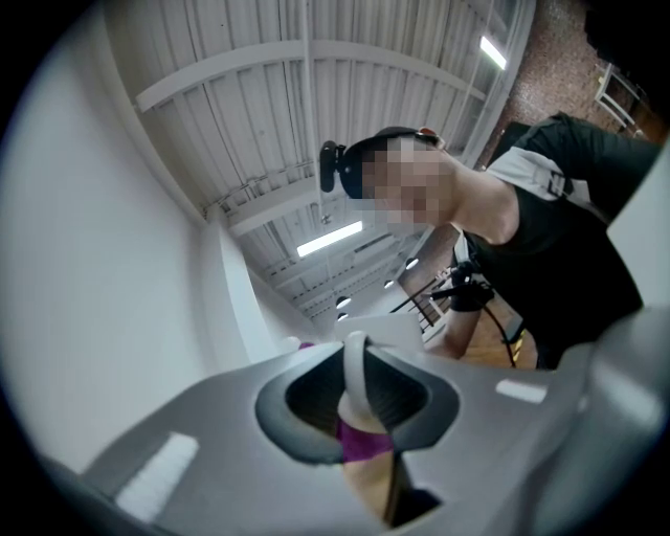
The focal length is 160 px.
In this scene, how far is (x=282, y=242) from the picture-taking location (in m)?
2.714

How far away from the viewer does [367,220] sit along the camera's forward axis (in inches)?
143.85

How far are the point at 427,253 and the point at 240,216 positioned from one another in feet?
18.387

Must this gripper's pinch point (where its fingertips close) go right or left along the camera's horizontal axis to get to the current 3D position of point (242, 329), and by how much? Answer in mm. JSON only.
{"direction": "left", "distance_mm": 708}

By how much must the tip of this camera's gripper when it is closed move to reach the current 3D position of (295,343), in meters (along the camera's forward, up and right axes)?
(1.472, -0.806, -0.532)

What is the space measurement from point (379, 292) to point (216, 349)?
17.245 ft

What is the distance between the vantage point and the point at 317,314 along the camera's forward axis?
17.064 feet

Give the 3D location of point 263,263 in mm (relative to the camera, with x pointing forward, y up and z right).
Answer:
(2845, 43, -1548)

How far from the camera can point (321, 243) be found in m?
2.356

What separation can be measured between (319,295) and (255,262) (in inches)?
92.82

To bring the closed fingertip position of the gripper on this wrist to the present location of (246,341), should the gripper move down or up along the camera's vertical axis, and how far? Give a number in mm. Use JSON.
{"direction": "down", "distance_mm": 462}

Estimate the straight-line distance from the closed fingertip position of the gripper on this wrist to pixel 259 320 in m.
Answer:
1.488

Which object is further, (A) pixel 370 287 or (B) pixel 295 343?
(A) pixel 370 287

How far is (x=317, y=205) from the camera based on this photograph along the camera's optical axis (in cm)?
250.4

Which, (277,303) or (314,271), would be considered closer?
(277,303)

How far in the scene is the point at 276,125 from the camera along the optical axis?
1.243m

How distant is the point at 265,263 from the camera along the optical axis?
9.424 feet

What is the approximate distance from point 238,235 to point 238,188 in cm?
55.5

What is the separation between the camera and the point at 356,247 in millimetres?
3794

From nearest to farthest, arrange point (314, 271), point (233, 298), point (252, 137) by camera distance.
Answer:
point (233, 298) → point (252, 137) → point (314, 271)

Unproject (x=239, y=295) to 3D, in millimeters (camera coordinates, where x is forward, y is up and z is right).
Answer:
(1157, -252, -866)

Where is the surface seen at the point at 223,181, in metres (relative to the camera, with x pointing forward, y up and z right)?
(1.386, 0.937, -1.339)

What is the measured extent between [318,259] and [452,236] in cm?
415.3

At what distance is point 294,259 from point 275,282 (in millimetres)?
656

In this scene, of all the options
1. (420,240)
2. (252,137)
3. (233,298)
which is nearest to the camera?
(233,298)

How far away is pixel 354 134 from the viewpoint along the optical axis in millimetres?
1768

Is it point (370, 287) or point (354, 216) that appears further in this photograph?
point (370, 287)
